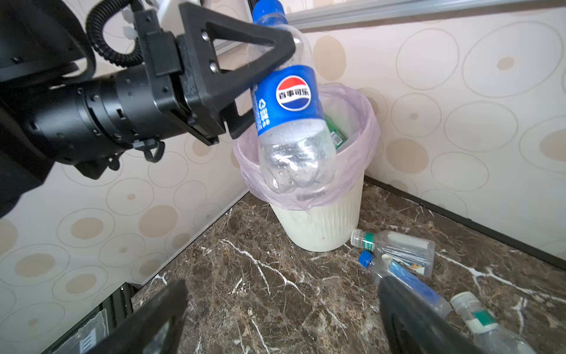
shallower of the spot at pixel 259,60 and the spot at pixel 494,109:
the spot at pixel 259,60
measured depth of the spot at pixel 168,194:
59.9 centimetres
the spot at pixel 57,328 z-depth:
52.4 centimetres
the spot at pixel 243,32 camera range:
14.5 centimetres
the spot at pixel 445,252 depth value:
43.8 centimetres
the spot at pixel 168,194 → the spot at pixel 259,60 length:
57.6 centimetres
the spot at pixel 111,338 distance from lens:
6.1 centimetres
direct distance the spot at pixel 494,109–the spot at pixel 445,252:
28.5 centimetres
